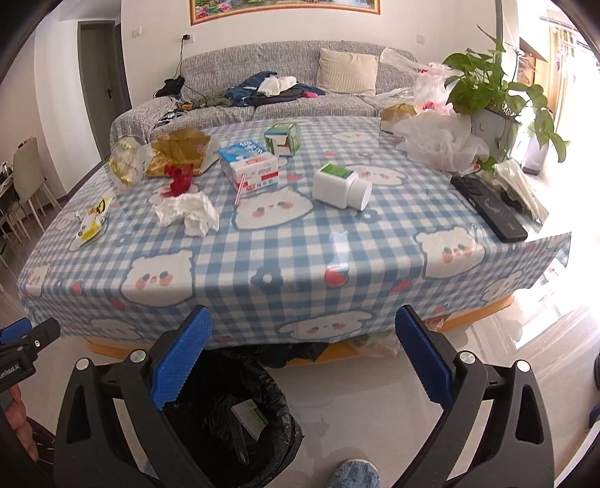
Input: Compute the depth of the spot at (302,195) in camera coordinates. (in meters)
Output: 0.313
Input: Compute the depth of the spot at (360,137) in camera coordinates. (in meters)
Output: 0.501
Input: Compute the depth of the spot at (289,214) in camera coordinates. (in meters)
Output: 0.283
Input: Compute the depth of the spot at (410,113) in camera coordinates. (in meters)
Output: 0.492
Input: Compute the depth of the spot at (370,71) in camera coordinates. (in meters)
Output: 1.291
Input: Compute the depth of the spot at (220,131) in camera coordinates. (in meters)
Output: 0.588
